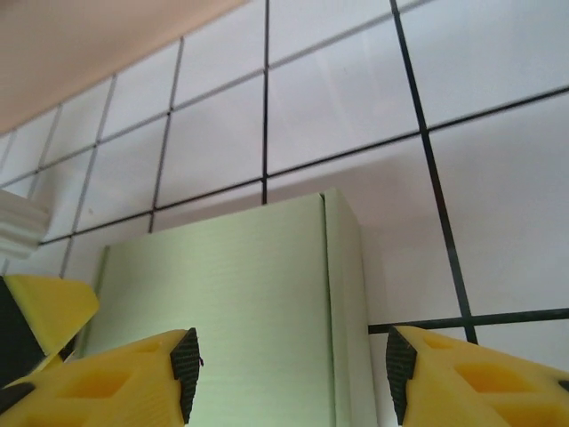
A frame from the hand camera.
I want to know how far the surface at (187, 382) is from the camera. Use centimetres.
About 8.6 centimetres from the camera.
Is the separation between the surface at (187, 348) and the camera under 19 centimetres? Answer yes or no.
yes
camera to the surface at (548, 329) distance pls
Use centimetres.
13.2 centimetres from the camera.
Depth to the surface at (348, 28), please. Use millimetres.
Roughly 248 millimetres from the viewpoint.
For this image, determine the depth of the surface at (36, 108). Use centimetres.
Around 48.0 centimetres.
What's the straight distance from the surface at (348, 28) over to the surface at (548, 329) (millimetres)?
My estimate is 218 millimetres.
